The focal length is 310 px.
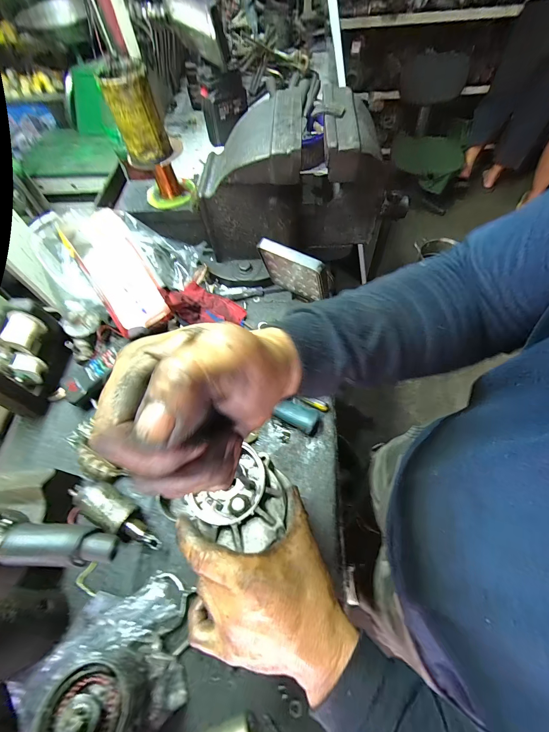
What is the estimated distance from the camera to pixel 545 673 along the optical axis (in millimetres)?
160

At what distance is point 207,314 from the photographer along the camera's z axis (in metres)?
0.596

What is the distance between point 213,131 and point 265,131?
47.4 centimetres

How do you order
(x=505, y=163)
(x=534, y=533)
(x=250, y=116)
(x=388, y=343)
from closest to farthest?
(x=534, y=533)
(x=388, y=343)
(x=250, y=116)
(x=505, y=163)

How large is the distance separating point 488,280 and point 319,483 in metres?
0.369

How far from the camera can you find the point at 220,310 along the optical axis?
0.628 metres

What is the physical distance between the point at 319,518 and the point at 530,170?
2602 mm

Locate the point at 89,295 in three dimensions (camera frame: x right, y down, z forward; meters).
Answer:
(-0.358, -0.136, 0.590)

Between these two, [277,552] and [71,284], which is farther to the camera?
[71,284]

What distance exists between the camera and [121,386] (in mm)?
128

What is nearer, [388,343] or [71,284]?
[388,343]

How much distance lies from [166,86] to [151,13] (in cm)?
22.4

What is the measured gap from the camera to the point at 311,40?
1127 millimetres

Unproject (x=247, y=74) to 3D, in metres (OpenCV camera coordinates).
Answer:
(-0.086, -0.930, 0.974)

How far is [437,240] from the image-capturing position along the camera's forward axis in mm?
1634

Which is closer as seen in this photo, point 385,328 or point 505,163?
point 385,328

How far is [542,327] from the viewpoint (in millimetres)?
211

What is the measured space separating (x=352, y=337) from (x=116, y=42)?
0.872 meters

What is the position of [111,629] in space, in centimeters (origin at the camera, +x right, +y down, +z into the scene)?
(-20.8, 33.8, 39.1)

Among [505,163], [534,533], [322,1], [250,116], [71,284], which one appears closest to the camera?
[534,533]

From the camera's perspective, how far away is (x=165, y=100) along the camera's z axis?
97.1 centimetres

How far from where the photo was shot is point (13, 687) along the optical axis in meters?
0.360

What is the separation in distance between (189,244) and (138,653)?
0.656m
